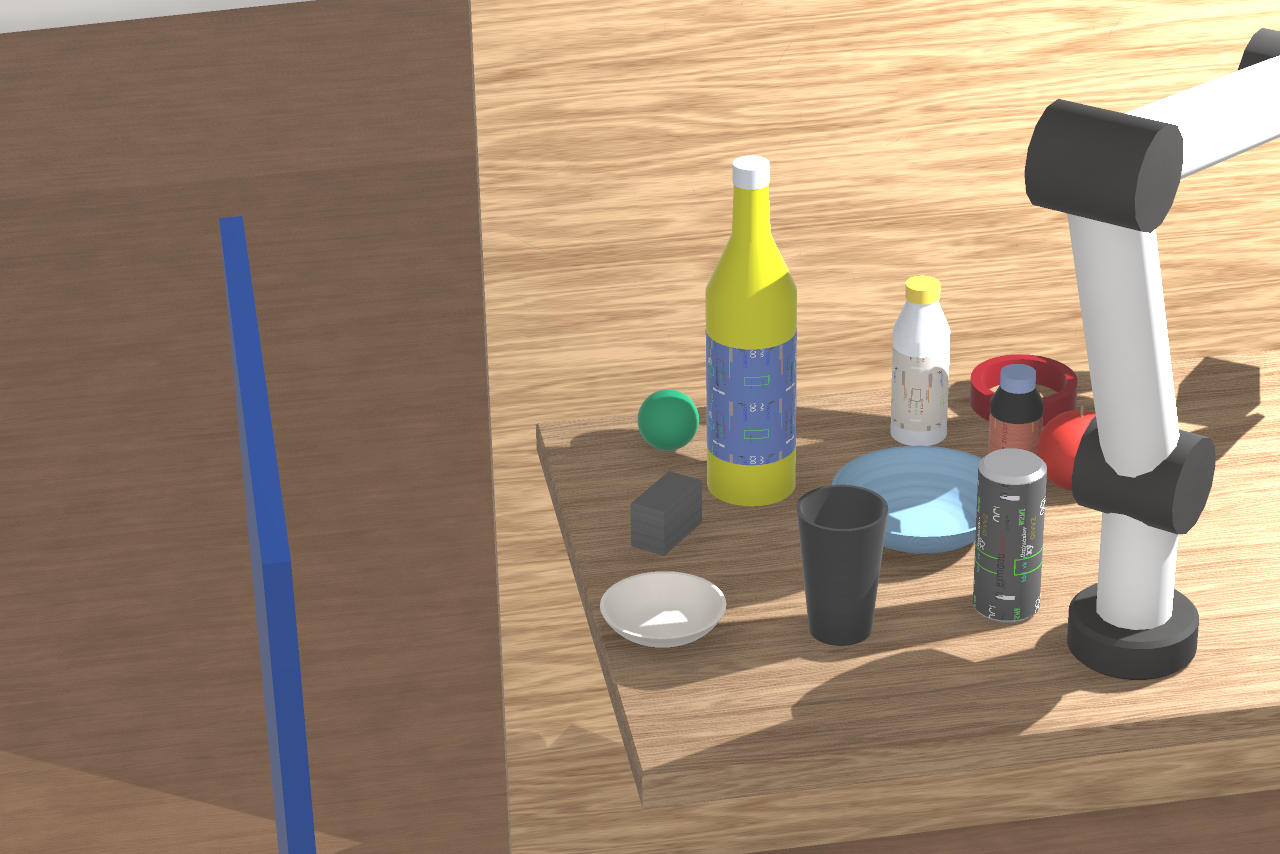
<question>need distance point x=1020, y=506 to the can near x=1009, y=535</question>
<answer>0.03 m</answer>
<question>Give me the direct distance from point x=980, y=417 to the bottle near x=751, y=354.
A) 0.30 m
B) 0.50 m</question>
<answer>A</answer>
<question>depth from camera for the block near x=666, y=513
A) 2.49 m
B) 4.69 m</question>
<answer>A</answer>
